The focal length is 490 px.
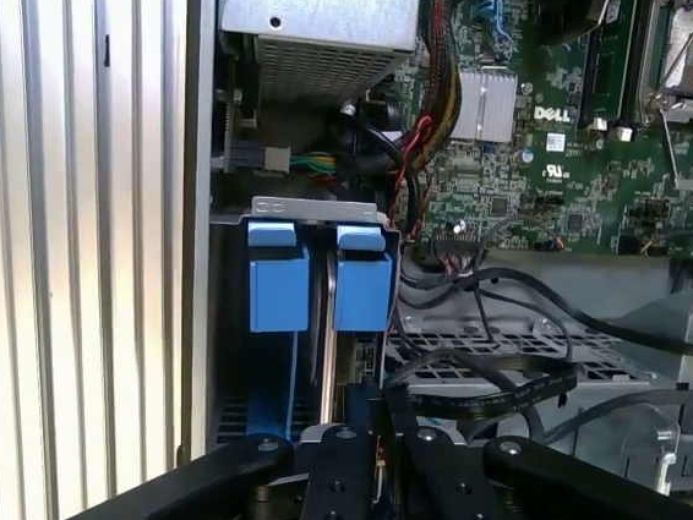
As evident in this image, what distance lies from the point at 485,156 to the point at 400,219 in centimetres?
7.1

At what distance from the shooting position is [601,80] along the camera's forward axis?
0.309 metres

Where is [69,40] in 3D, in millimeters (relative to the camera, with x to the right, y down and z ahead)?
(-166, -131, 282)

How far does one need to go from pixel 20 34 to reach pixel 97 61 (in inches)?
1.71

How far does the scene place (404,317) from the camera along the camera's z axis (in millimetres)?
338

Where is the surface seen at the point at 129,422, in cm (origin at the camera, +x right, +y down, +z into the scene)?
(-14.7, 11.0, 32.3)

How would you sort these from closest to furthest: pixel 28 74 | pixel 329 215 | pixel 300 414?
pixel 329 215, pixel 300 414, pixel 28 74

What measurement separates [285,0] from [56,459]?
0.325m

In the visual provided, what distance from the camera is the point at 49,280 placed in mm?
300

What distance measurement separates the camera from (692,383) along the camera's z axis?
279mm

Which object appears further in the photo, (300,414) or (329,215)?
(300,414)

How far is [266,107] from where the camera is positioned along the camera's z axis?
28.2 cm

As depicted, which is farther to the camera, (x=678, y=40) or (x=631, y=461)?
(x=678, y=40)

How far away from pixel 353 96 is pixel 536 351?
0.652 ft

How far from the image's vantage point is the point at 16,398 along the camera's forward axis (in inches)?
12.08

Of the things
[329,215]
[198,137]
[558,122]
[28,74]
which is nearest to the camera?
[198,137]

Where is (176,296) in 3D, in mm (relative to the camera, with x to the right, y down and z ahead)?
(-112, 24, 317)

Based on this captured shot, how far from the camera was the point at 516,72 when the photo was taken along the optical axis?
312 mm

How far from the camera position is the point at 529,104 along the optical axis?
31.8 cm

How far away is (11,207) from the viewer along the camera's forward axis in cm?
28.9

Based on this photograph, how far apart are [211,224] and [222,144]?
0.101ft

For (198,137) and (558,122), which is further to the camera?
(558,122)

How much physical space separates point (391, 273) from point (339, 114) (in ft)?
0.380
